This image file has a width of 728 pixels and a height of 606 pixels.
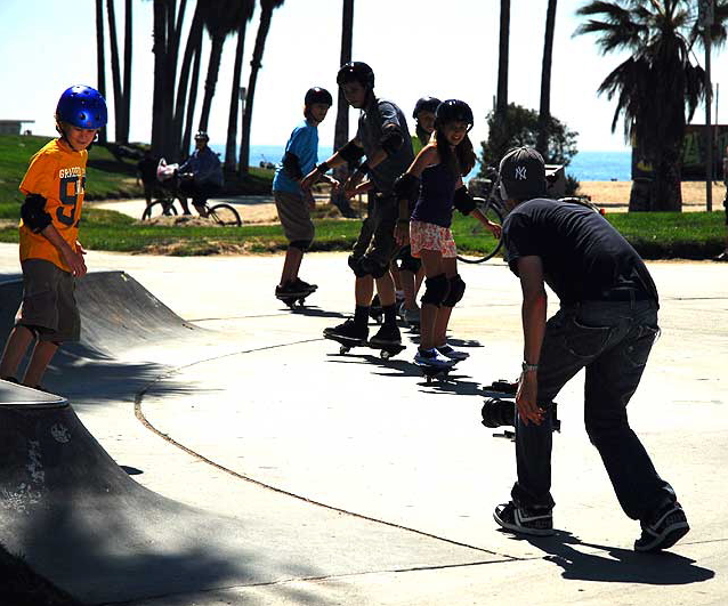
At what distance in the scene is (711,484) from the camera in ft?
19.6

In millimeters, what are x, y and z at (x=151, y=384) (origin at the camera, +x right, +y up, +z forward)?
(-1355, -516, 8500)

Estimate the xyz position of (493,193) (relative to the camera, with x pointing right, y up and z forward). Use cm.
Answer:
(165, 139, 1698)

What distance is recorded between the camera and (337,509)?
18.0 ft

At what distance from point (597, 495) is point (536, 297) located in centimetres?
128

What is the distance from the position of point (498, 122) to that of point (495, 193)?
1898 cm

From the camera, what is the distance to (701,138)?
229 feet

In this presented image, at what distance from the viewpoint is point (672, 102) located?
38375mm

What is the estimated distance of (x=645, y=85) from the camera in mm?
38750

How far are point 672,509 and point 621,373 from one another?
54 cm

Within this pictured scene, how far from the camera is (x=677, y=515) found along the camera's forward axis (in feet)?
16.3

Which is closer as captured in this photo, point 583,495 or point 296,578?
point 296,578

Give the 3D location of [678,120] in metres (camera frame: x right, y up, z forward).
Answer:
(9.05, 5.25, 38.41)

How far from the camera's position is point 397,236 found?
901 centimetres

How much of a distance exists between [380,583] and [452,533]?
74 centimetres

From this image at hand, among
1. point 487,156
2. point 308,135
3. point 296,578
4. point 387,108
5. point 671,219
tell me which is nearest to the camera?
point 296,578

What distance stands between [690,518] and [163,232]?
17288 mm

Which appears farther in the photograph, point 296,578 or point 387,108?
point 387,108

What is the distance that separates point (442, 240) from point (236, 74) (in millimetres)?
53059

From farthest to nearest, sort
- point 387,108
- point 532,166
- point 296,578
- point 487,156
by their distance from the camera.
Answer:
point 487,156 → point 387,108 → point 532,166 → point 296,578

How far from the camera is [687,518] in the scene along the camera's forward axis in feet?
17.9

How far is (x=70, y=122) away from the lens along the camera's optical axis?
6.59 metres

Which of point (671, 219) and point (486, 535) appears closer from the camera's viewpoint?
point (486, 535)
